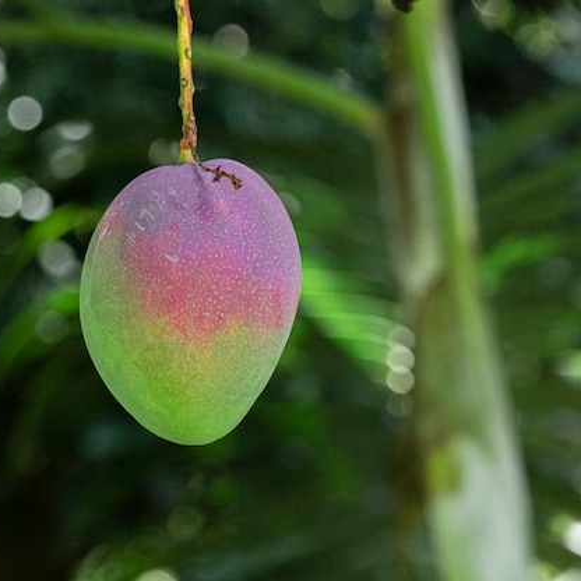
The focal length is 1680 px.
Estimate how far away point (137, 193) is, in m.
0.679
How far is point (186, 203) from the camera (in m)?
0.674
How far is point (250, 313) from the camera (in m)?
0.681
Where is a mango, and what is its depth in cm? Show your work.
Position in the image: (192, 296)
Edge pixels: (172, 439), (208, 162)
Apparent size = √((208 - 172)² + (439 - 162)²) = 279 px
True size ≈ 11.2 cm
Distance = focal length × true size / apparent size = 1680 × 11.2 / 279 = 67.4 cm
